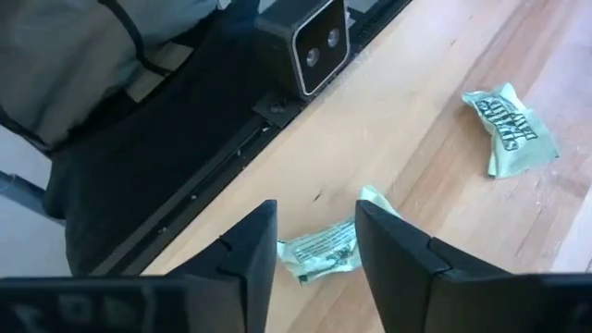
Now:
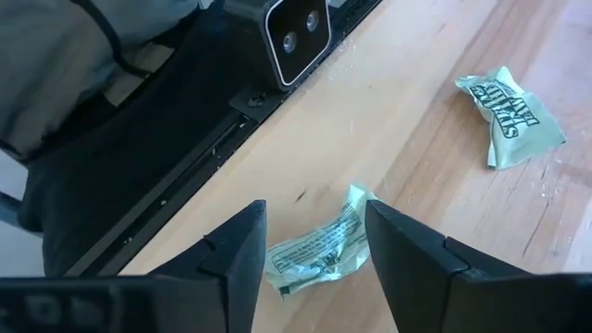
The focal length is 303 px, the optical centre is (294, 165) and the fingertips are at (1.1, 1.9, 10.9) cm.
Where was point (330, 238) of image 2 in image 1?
[344, 234]
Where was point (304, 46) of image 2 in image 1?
[325, 60]
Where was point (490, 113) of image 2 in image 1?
[493, 127]
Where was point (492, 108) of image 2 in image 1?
[495, 122]
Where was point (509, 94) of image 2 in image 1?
[511, 110]
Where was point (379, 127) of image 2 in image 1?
[391, 135]
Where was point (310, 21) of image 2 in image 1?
[331, 38]
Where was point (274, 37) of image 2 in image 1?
[300, 53]
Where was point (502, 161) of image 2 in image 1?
[502, 171]
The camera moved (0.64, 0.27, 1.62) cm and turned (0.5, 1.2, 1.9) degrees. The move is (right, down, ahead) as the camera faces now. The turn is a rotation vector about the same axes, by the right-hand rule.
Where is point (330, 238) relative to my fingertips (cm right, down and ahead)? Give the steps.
Same point in image 1: (344, 234)
Lens distortion: small
Corrected for the turn = (344, 234) rotated by (-0.5, -1.2, -1.9) degrees = (340, 235)
Disparity in x = 340 - 330 = 10 px
Pixels from centre = 340 - 294 = 46 px
Depth = (focal length * move right - pixels from centre * move ahead) / disparity = (303 * 0.64 - 46 * 1.62) / 10 = (193.92 - 74.52) / 10 = 119.4 / 10 = 11.9 cm
Right of the camera = (x - centre x) * depth / focal length = (330 - 294) * 11.9 / 303 = 1.4 cm
Down from the camera = (y - centre y) * depth / focal length = (238 - 165) * 11.9 / 303 = 2.9 cm
Offset = (right, down, depth) - fingertips = (1.4, 2.9, 11.9) - (1.1, 1.9, 10.9) = (0.3, 1.0, 1.0) cm
Would the fingertips close on that exact spot? maybe
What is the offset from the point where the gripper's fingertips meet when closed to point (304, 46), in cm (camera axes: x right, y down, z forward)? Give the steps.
Same point in image 1: (325, 60)
Lens distortion: small
Corrected for the turn = (325, 60) rotated by (-0.5, -1.2, -1.9) degrees = (315, 62)
Disparity in y = 62 - 46 = 16 px
Pixels from centre = 62 - 165 = -103 px
Depth = (focal length * move down - pixels from centre * move ahead) / disparity = (303 * 0.27 - (-103) * 1.62) / 16 = (81.81 - (-166.86)) / 16 = 248.67 / 16 = 15.5 cm
Right of the camera = (x - centre x) * depth / focal length = (304 - 294) * 15.5 / 303 = 0.5 cm
Down from the camera = (y - centre y) * depth / focal length = (46 - 165) * 15.5 / 303 = -6.1 cm
Offset = (right, down, depth) - fingertips = (0.5, -6.1, 15.5) - (1.1, 1.9, 10.9) = (-0.6, -8.0, 4.6) cm
Would the fingertips close on that exact spot? no
